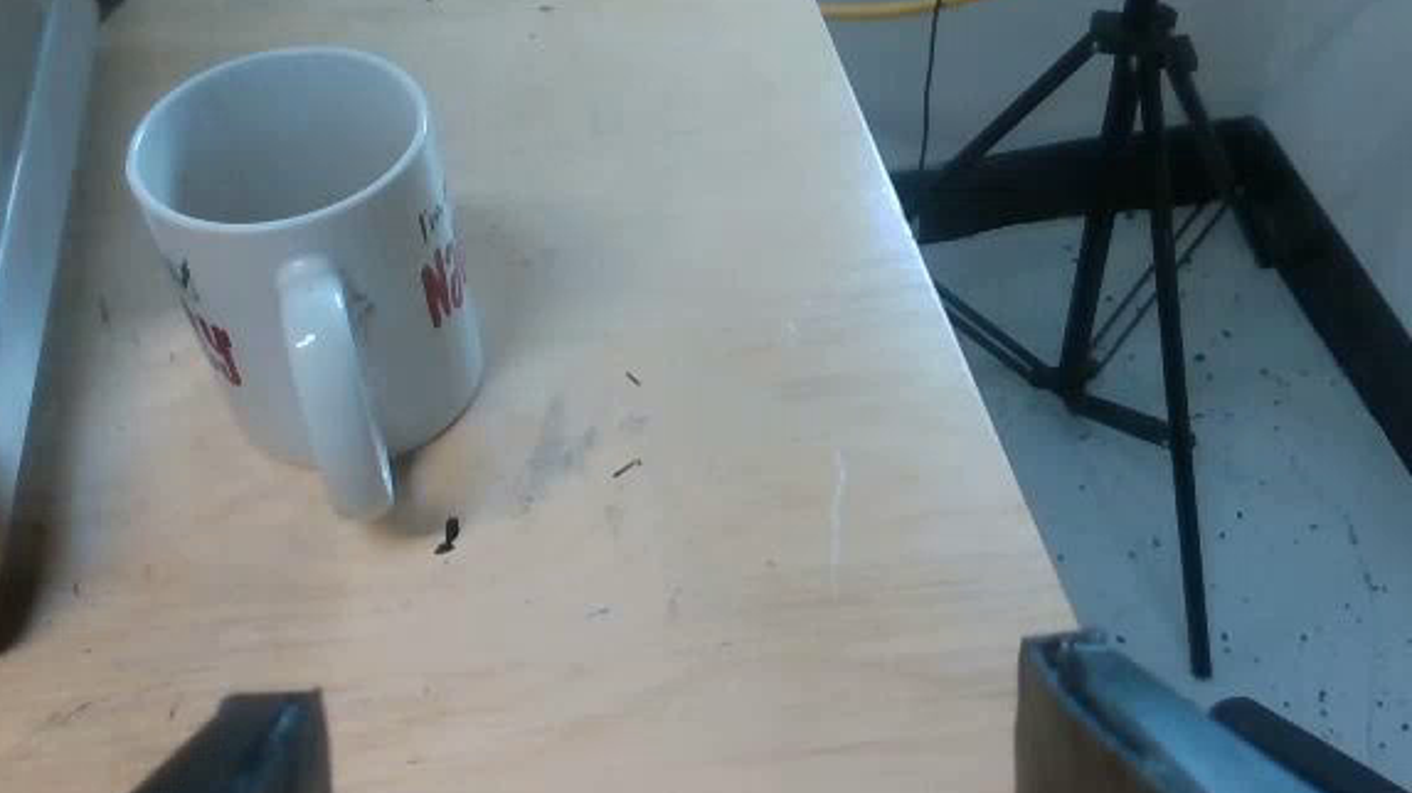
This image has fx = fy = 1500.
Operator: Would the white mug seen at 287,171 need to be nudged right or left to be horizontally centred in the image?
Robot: right
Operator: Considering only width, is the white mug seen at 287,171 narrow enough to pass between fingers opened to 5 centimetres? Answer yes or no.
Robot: No
